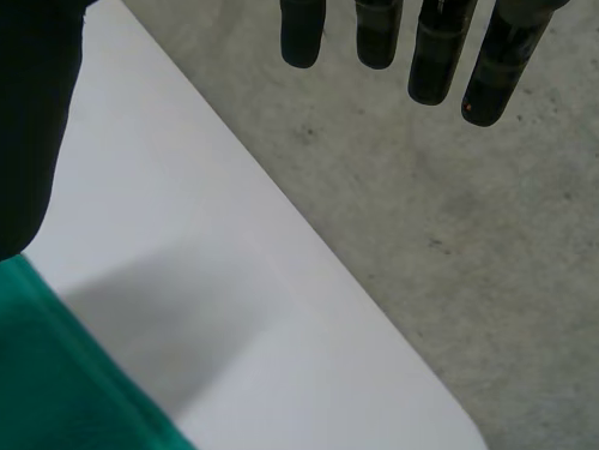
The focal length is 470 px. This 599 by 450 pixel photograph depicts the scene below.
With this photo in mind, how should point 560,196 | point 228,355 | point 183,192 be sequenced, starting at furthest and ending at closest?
point 560,196 → point 183,192 → point 228,355

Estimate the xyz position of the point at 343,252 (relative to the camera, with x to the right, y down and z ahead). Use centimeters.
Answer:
(5.5, 3.5, 60.6)

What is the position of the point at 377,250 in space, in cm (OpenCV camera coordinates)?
(9.8, 3.2, 59.3)

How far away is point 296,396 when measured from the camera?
1.147 ft

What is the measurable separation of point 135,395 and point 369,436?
8.48 inches

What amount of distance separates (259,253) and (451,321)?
271mm

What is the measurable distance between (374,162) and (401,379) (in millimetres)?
250

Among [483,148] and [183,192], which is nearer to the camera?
[183,192]

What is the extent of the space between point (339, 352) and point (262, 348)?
0.354 ft

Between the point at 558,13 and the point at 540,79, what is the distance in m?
0.064

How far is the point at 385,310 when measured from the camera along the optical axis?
23.82 inches

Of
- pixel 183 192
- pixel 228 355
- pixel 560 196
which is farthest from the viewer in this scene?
pixel 560 196

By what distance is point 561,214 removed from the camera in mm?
521

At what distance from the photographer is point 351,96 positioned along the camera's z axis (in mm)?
564

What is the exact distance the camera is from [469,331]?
0.579m

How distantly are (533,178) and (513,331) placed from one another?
182 millimetres

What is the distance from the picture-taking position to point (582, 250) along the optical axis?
0.522 m

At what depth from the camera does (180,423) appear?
0.261m

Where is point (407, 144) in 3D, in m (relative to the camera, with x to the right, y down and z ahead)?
(0.126, -0.093, 0.556)

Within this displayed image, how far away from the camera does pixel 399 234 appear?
0.581 meters

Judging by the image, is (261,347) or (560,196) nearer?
(261,347)

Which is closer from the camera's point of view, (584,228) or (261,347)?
(261,347)

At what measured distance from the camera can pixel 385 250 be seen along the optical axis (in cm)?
59.1
